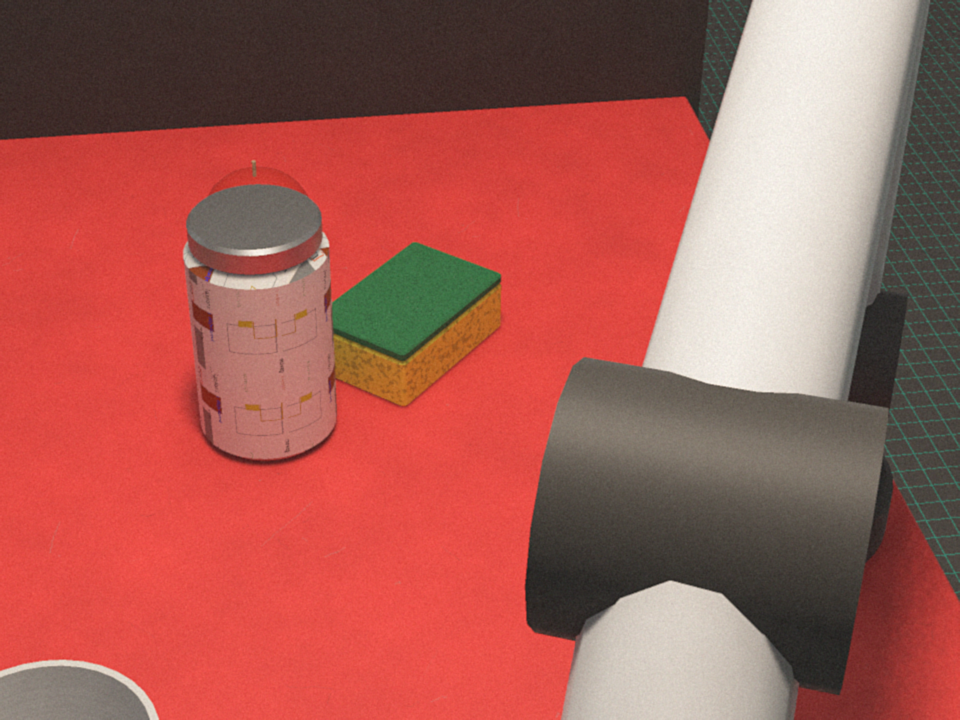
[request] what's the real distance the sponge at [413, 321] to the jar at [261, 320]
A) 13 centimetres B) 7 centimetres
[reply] A)
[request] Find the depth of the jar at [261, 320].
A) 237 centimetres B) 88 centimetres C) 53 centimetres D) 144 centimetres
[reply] B)
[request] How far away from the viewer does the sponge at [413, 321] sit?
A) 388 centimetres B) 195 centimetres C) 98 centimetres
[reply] C)
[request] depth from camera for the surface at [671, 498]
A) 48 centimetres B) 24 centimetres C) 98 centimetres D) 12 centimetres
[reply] A)
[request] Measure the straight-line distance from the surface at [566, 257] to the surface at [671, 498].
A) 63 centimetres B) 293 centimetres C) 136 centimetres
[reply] A)
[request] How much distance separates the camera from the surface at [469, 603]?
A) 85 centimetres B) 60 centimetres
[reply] A)
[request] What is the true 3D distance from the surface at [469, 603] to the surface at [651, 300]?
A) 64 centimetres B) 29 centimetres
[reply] B)
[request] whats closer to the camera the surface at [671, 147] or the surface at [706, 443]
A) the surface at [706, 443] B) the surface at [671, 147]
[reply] A)
